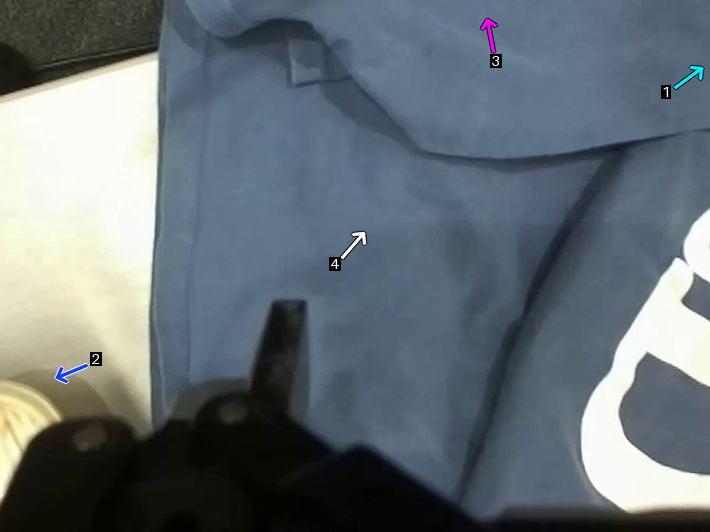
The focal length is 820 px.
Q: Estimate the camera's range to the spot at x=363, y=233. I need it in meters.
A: Roughly 0.364 metres.
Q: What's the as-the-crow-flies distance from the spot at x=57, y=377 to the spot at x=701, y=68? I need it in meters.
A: Roughly 0.318 metres.
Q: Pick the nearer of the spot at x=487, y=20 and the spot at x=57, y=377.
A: The spot at x=487, y=20.
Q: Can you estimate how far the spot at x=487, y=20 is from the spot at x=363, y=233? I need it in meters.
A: Roughly 0.105 metres.
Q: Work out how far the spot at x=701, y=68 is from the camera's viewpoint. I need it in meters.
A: Roughly 0.337 metres.
